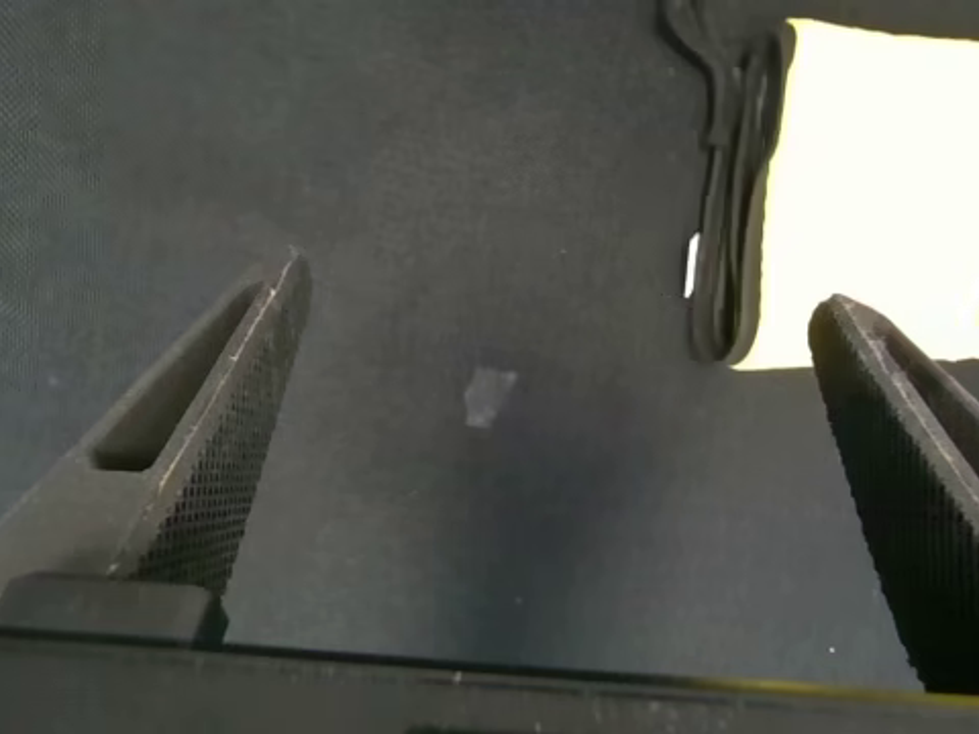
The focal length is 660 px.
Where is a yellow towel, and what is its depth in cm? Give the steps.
Pixel: (949, 184)
Endpoints: (944, 41), (944, 357)
Apparent span = 357 - 41 = 316 px
Actual span ≈ 14.7 cm
Depth = focal length · actual span / apparent span = 660 · 14.7 / 316 = 30.7 cm
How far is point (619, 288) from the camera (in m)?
0.285
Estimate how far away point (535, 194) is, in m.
0.267
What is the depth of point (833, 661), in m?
0.367
